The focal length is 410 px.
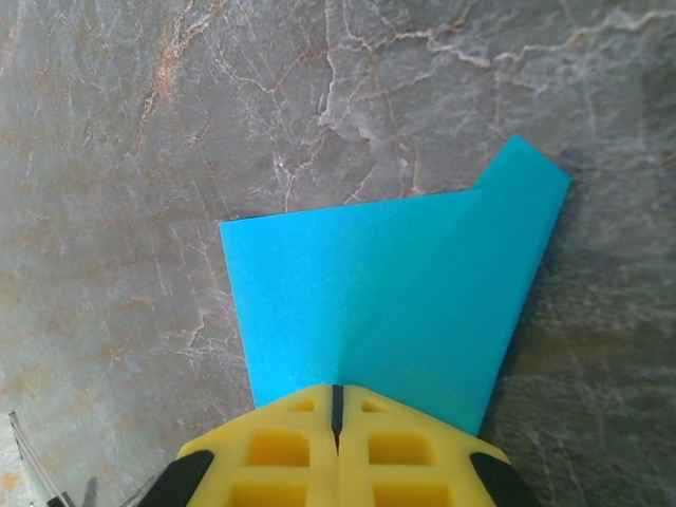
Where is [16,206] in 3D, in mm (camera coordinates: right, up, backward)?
(-219, 29, -274)

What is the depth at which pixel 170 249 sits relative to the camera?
0.14 meters

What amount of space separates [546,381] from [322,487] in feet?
0.12

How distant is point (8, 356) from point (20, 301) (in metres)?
0.18

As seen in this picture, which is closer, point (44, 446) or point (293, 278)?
point (293, 278)

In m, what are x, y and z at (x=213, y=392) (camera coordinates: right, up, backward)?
(-0.043, -0.048, -0.139)

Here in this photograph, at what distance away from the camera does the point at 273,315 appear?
0.10 meters

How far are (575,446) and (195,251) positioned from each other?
10.6cm

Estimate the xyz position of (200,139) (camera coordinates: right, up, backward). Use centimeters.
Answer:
(-3.8, 3.0, -11.0)

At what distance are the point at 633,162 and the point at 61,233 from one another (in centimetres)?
24.8

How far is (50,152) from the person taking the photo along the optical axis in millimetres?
199

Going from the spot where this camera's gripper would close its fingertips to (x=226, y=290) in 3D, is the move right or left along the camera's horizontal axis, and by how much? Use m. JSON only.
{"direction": "left", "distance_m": 0.034}

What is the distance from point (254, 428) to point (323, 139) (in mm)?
55

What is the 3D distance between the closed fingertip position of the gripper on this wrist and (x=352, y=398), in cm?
1.3

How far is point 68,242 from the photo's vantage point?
0.21 metres

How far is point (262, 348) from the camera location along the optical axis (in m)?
0.11

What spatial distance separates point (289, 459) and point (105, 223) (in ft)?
0.46

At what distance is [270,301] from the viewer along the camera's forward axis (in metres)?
0.10

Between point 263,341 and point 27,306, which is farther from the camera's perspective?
point 27,306

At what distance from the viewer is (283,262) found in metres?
0.10

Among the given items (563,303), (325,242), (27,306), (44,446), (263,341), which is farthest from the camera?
(44,446)

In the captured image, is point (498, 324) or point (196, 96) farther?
point (196, 96)

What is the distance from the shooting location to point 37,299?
0.964 ft

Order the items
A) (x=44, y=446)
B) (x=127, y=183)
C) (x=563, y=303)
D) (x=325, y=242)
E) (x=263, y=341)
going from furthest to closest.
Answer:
(x=44, y=446)
(x=127, y=183)
(x=263, y=341)
(x=325, y=242)
(x=563, y=303)

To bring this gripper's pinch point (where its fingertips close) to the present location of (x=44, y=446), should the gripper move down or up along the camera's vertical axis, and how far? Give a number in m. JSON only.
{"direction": "down", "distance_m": 0.173}

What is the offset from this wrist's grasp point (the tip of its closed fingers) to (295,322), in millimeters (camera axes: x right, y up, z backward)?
(-11, 18, -3)

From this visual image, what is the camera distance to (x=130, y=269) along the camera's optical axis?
6.44 inches
